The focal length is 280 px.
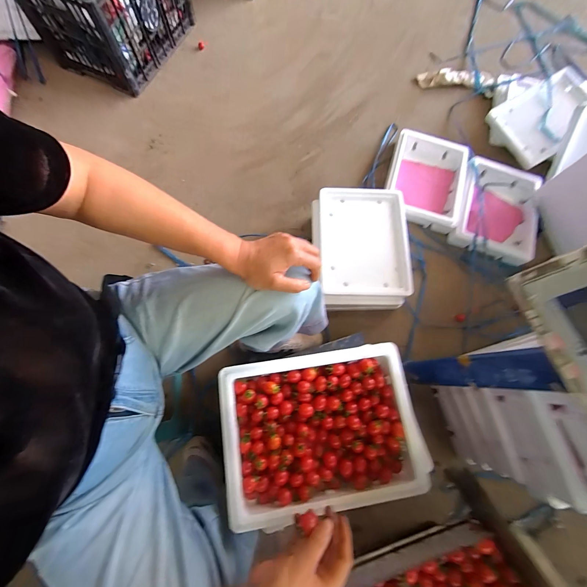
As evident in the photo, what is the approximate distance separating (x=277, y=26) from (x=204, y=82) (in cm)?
42.6

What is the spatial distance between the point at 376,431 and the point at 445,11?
178.0 cm

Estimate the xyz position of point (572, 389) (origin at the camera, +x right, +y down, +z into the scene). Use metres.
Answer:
(0.273, 0.094, 0.272)

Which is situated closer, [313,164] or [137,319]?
[137,319]

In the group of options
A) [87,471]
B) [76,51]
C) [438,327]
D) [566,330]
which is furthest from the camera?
[76,51]

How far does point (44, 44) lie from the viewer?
100.2 centimetres

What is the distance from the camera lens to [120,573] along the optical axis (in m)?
0.343

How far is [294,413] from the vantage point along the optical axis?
52.2 centimetres

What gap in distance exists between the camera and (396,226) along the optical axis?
867 mm

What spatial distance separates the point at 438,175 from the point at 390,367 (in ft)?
2.702

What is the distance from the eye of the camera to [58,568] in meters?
0.350

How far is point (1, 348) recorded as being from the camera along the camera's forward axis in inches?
7.44

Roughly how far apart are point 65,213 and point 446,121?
130.4 cm

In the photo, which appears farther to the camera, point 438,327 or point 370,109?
point 370,109

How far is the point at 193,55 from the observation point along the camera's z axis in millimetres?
1149

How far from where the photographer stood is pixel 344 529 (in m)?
0.358

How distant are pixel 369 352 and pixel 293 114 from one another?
3.181ft

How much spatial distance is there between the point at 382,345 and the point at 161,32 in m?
1.389

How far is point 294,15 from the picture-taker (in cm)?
123.0

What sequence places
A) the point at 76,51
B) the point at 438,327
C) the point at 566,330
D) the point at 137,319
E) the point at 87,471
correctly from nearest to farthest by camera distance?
the point at 566,330
the point at 87,471
the point at 137,319
the point at 438,327
the point at 76,51

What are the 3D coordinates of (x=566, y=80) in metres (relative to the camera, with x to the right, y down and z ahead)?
(0.991, -0.770, 1.006)

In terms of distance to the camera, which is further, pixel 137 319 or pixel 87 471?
pixel 137 319

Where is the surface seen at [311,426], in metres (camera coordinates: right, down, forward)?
(0.034, 0.253, 0.529)
